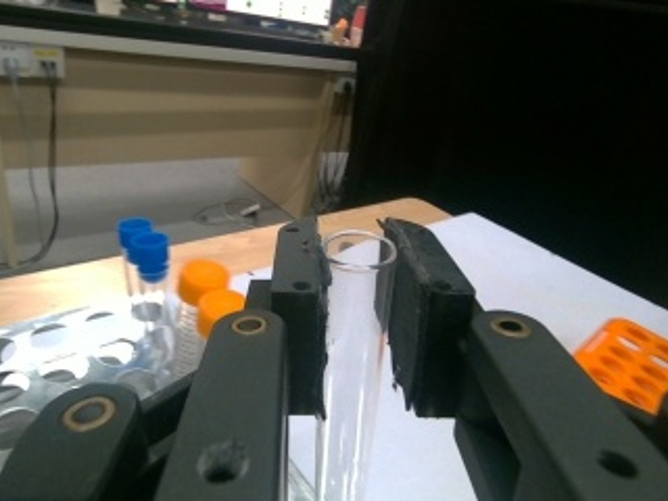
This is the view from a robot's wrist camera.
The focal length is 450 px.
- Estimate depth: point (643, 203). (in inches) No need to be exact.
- 42 inches.
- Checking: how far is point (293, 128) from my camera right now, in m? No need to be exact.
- 1.86 meters.
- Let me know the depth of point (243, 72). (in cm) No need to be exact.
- 159 centimeters.
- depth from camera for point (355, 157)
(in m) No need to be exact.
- 1.58 meters.
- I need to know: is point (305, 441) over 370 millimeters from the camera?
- No.
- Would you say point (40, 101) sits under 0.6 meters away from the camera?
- No.
